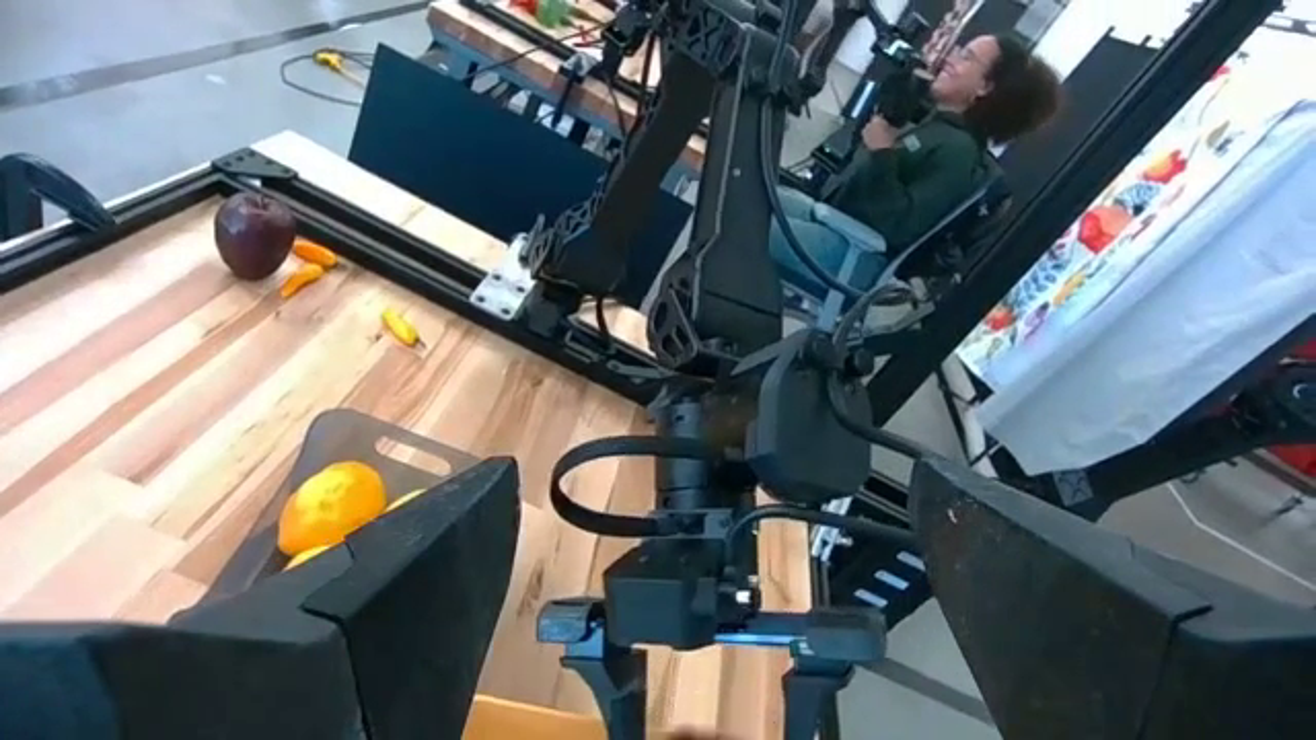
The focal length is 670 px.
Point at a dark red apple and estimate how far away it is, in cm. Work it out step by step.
Location: (253, 218)
Edges: (254, 194), (254, 278)
Span in the image = 278 - 194 = 84 px
Physical span ≈ 7.7 cm
Distance = focal length × physical span / span in the image = 670 × 7.7 / 84 = 61.4 cm
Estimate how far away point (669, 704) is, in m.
0.511
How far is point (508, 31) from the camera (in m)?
1.627
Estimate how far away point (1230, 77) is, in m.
3.028
